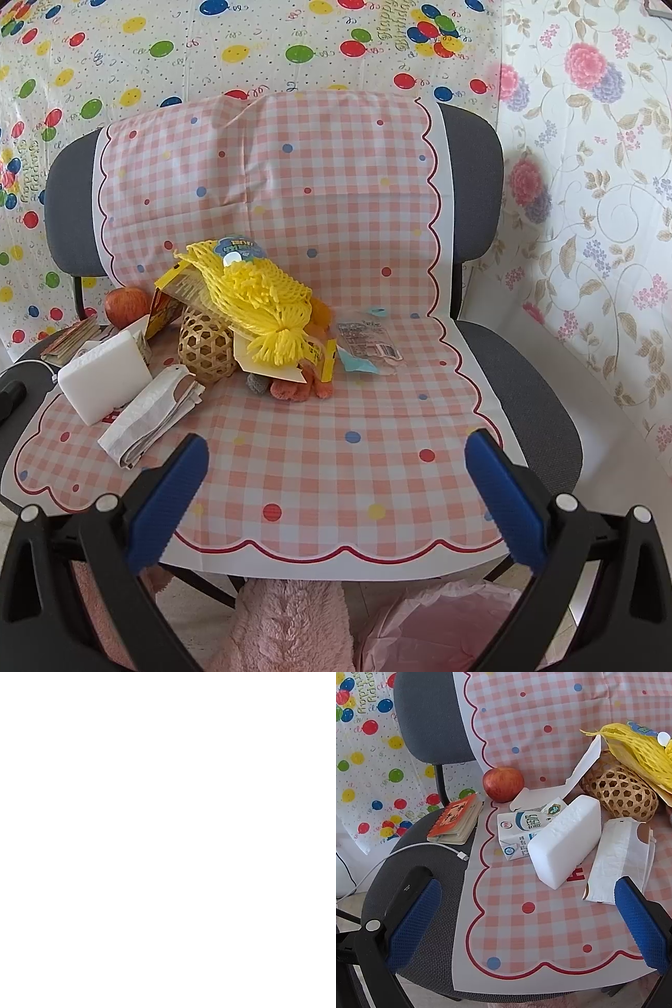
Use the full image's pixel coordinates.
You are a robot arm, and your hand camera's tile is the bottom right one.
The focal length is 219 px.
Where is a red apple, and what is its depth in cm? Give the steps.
Pixel: (503, 784)
Opposite edges: (484, 789), (523, 779)
Apparent span = √((523 − 484)² + (789 − 779)²) = 40 px
Actual span ≈ 8.1 cm
Distance from the camera = focal length × actual span ÷ apparent span = 219 × 8.1 ÷ 40 = 44.3 cm
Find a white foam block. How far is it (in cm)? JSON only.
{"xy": [565, 836], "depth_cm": 22.3}
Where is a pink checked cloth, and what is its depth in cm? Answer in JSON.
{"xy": [552, 917], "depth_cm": 22.4}
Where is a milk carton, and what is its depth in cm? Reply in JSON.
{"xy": [524, 827], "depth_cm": 30.0}
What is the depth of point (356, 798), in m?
0.55
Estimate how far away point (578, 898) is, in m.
0.24
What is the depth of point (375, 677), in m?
0.36
